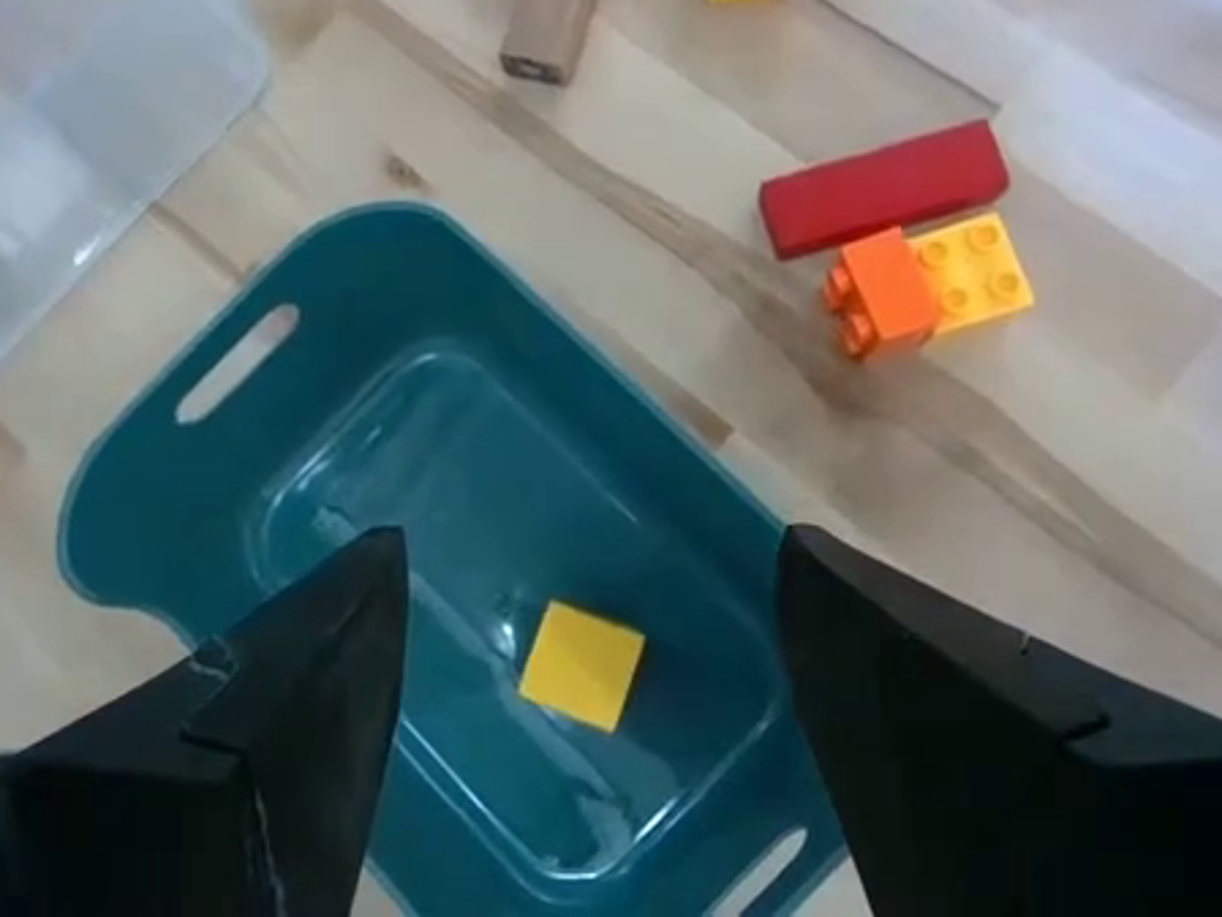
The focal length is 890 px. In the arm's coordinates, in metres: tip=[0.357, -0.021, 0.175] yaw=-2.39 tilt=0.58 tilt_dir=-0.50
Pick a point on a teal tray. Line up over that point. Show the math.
Teal tray: at (191, 469)
Going straight down, the gripper lands at: (670, 585)
Offset right in the picture ≈ -0.144 m
Offset up in the picture ≈ 0.033 m
Picture right, in the arm's axes = (cos(yaw), sin(yaw)) = (cos(-2.39), sin(-2.39)) = (-0.731, -0.683)
Picture up, in the arm's axes = (-sin(yaw), cos(yaw)) = (0.683, -0.731)
Move = offset right × picture right + offset up × picture up = -0.144 × (-0.731, -0.683) + 0.033 × (0.683, -0.731) = (0.128, 0.074) m
Goal = tip + move = (0.357, -0.021) + (0.128, 0.074) = (0.485, 0.053) m
Distance to move = √(0.128² + 0.074²) = 0.148 m
Already lined up (within 0.02 m)? 0.148 ≥ 0.02, so no
